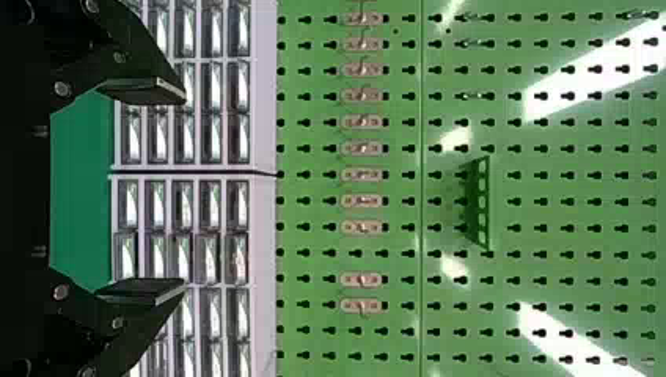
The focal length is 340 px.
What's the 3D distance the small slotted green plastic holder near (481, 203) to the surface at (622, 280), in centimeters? About 32.6 centimeters apart.
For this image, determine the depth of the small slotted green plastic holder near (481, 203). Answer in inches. The depth is 23.3 inches.
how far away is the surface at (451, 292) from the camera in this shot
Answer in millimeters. Approximately 639 millimeters.
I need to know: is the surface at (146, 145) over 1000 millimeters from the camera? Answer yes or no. No.
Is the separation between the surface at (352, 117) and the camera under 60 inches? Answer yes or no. Yes.
